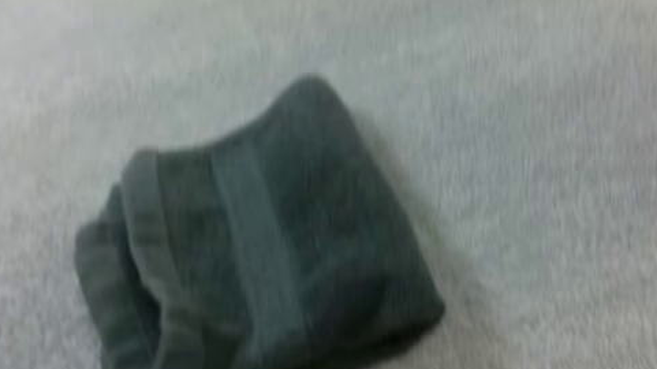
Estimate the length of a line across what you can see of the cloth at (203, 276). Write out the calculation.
Actual span ≈ 13.6 cm
Edge pixels: (94, 323), (393, 195)
Apparent span = √((393 - 94)² + (323 - 195)²) = 325 px
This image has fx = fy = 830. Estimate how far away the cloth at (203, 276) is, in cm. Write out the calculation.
Depth = focal length × actual span / apparent span = 830 × 13.6 / 325 = 34.7 cm
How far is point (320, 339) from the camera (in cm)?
33.4
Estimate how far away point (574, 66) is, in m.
0.435
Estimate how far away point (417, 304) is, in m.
0.348
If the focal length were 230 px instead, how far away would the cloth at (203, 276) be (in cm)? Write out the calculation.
Depth = focal length × actual span / apparent span = 230 × 13.6 / 325 = 9.6 cm
